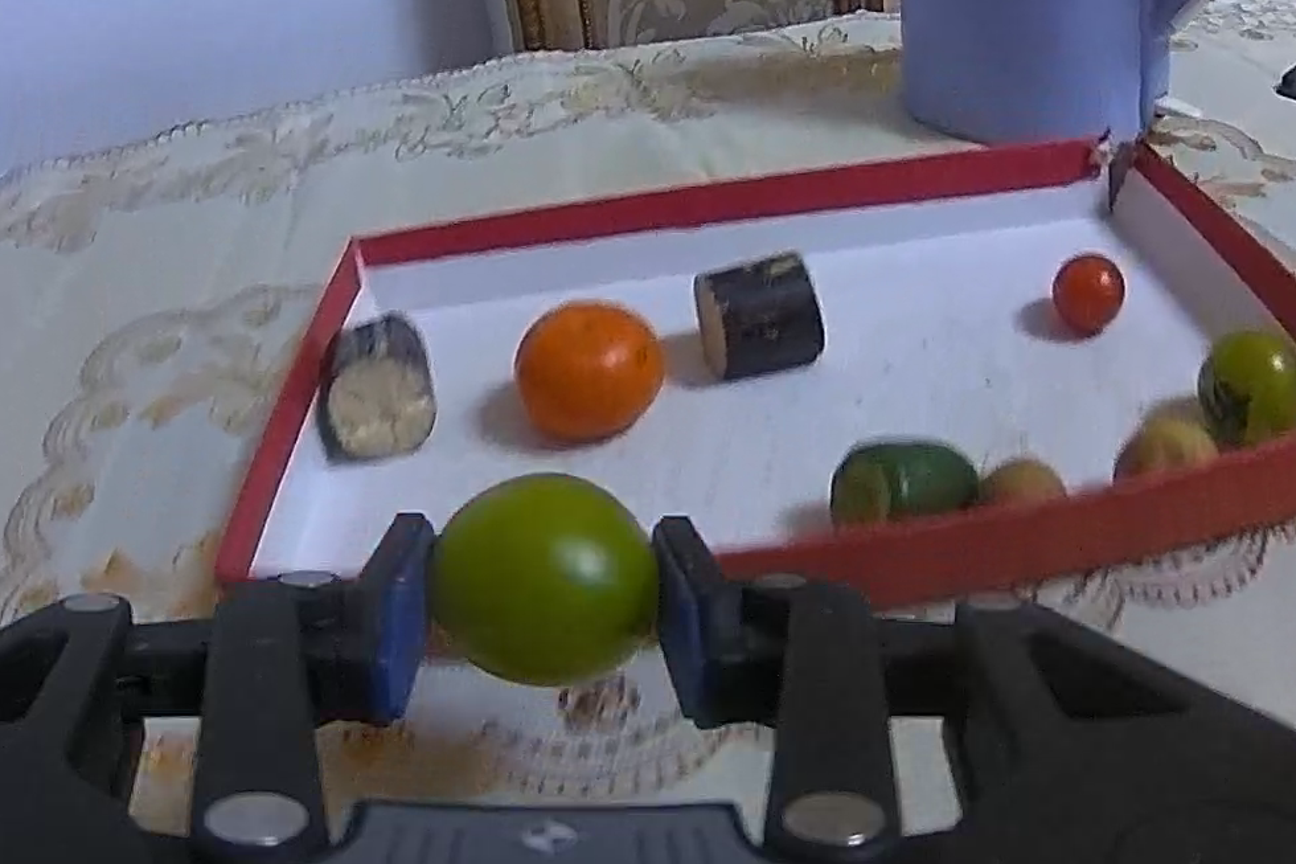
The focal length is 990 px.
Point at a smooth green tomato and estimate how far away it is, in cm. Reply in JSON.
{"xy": [545, 580], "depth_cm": 12.8}
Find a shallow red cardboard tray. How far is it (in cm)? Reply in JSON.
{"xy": [1036, 551], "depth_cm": 20.6}
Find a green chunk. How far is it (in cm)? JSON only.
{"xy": [903, 479], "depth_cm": 22.3}
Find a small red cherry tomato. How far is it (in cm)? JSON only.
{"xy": [1089, 293], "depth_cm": 29.2}
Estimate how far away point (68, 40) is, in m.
0.879
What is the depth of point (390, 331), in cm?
31.2
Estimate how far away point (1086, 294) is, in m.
0.293
